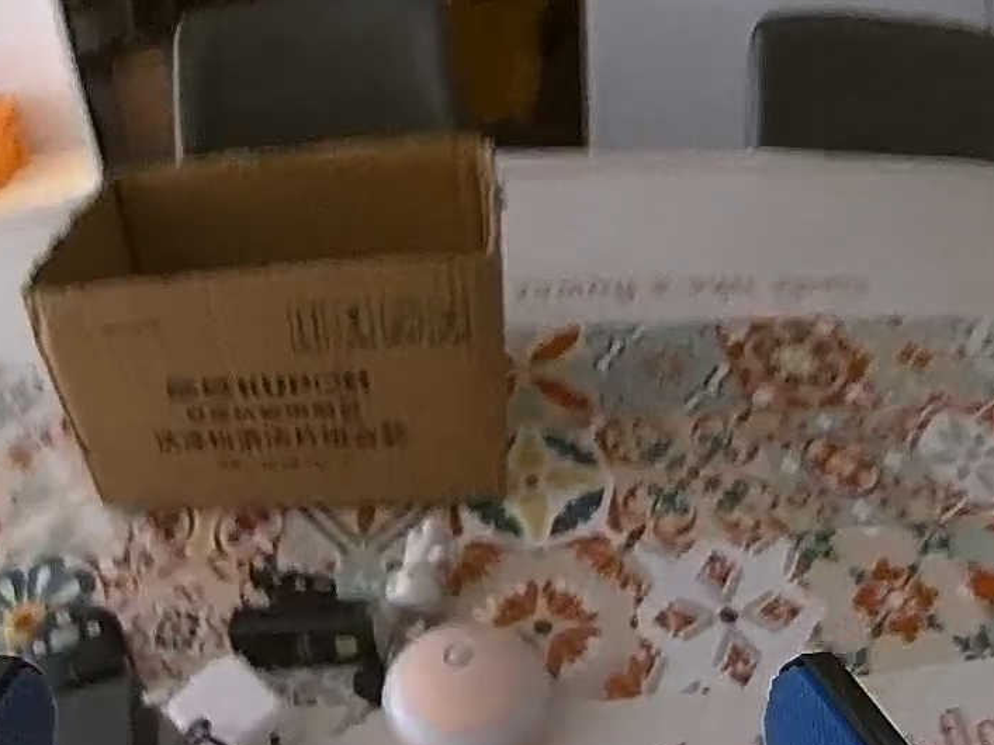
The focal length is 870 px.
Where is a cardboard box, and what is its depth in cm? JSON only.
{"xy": [252, 328], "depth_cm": 39.4}
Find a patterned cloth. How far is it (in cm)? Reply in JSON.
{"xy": [907, 492], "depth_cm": 43.5}
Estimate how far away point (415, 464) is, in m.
0.45
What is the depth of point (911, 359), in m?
0.52
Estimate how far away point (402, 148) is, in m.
0.47
